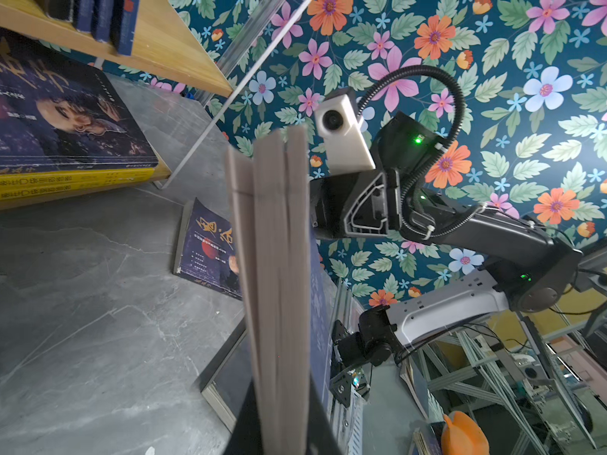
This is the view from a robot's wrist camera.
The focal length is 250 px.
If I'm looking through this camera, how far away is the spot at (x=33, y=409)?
19 cm from the camera.
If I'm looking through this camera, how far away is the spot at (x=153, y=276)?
33 cm from the camera.
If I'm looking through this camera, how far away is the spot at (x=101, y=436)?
21 cm from the camera.
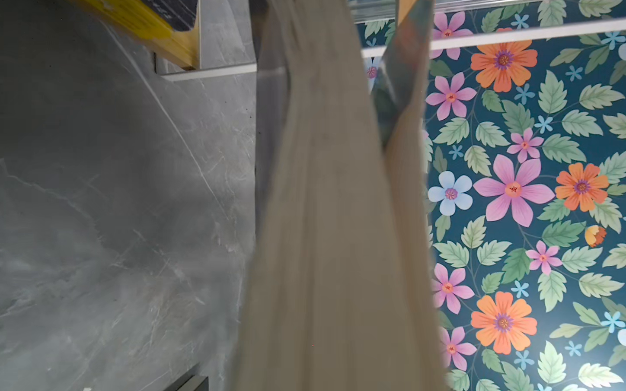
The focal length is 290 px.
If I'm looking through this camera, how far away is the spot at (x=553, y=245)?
56 cm from the camera.
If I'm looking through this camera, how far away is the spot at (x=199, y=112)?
31 cm from the camera.
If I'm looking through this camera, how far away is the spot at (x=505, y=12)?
59 cm from the camera.
